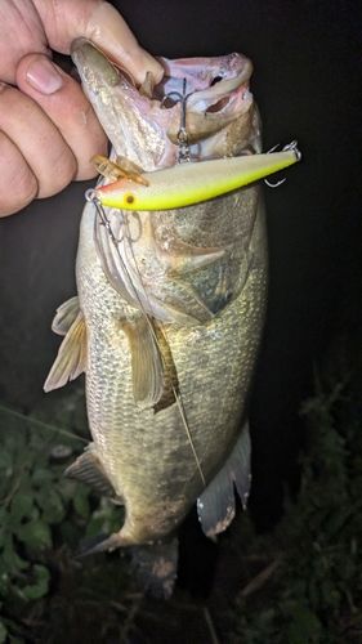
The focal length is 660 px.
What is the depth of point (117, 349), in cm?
48.6
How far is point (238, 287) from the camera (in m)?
0.47
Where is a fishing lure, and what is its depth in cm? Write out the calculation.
Pixel: (192, 180)
Opposite edges: (89, 198), (300, 157)
Size in the image = √((300 − 89)² + (198 − 157)²) = 215 px
Physical size ≈ 11.5 cm
Distance = focal length × physical size / size in the image = 660 × 11.5 / 215 = 35.3 cm
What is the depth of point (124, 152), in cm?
39.5
